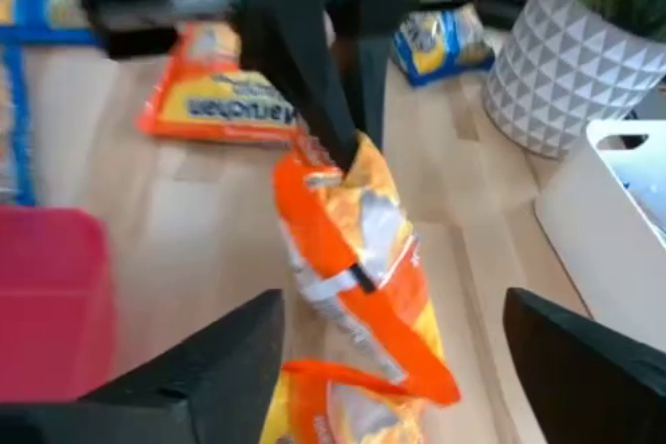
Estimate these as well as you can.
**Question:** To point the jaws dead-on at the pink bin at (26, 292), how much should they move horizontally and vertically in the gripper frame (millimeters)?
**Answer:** Left 187 mm / down 50 mm.

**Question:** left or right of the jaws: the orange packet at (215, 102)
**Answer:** Left.

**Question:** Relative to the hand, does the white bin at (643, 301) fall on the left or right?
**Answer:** Right.

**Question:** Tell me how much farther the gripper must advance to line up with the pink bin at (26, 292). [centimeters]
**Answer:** 10.4 cm.

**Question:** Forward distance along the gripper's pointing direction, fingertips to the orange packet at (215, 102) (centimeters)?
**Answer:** 22.2 cm.

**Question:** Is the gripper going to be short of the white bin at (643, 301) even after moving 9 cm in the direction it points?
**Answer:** Yes.

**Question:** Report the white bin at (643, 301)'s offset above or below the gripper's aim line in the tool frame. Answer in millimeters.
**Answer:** Down 82 mm.

